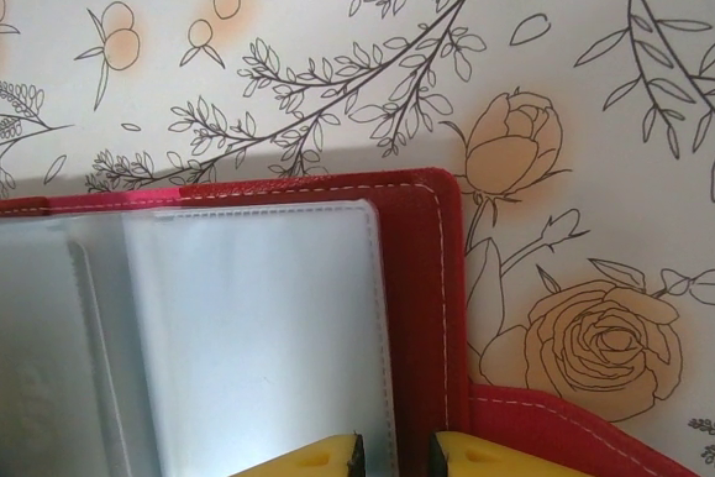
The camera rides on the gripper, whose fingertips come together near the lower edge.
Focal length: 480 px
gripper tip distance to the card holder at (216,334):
0.04 metres
